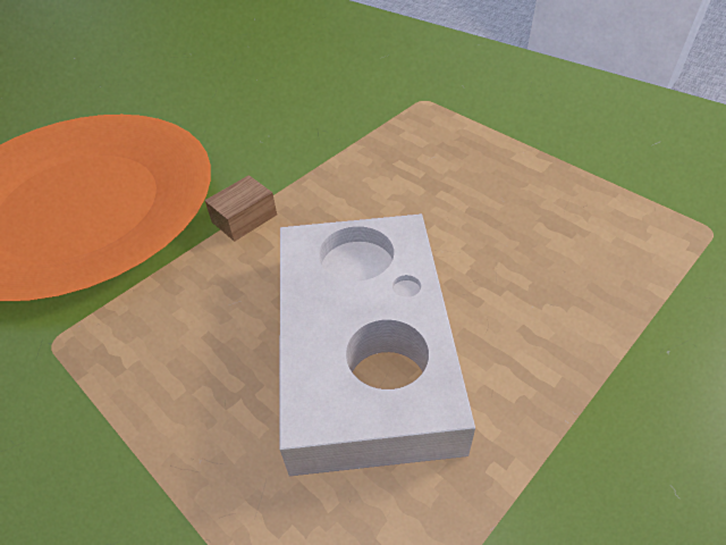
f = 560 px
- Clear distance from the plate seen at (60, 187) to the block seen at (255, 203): 0.5 cm
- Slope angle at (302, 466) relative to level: 90°
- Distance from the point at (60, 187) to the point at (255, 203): 17.1 cm
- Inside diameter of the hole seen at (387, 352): 4.4 cm
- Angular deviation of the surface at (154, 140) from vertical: 79°
